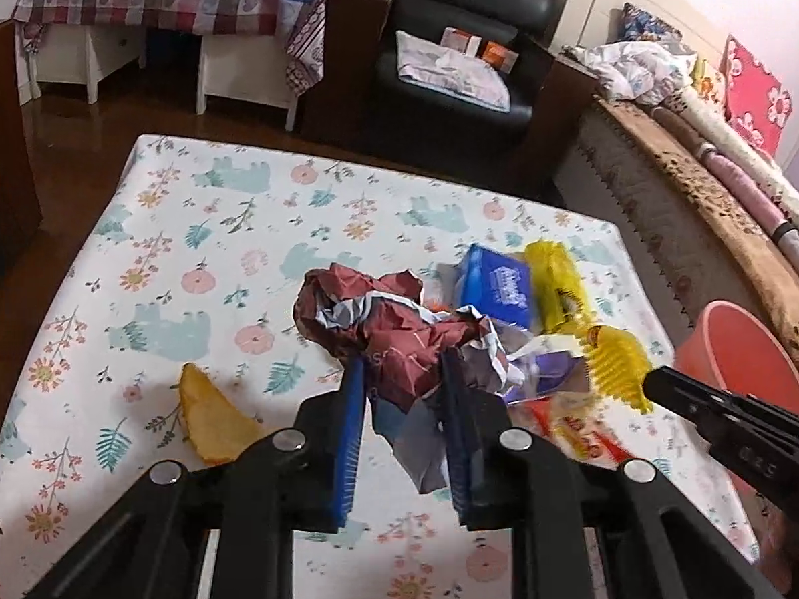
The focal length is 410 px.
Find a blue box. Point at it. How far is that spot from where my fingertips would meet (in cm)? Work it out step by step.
Where the fingertips would meet: pixel (401, 364), depth ≈ 13.1 cm
Blue box: pixel (492, 282), depth ≈ 28.5 cm
Forward = object depth - fingertip depth = 28.5 - 13.1 = 15.4 cm
Right of the fingertips ≈ 6.3 cm
Down from the fingertips ≈ -1.7 cm
Straight-line distance = sqrt(forward^2 + right^2 + down^2) = sqrt(15.4^2 + 6.3^2 + (-1.7)^2) = 16.7 cm
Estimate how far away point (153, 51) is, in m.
1.46
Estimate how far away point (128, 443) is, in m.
0.16
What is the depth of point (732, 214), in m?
0.74
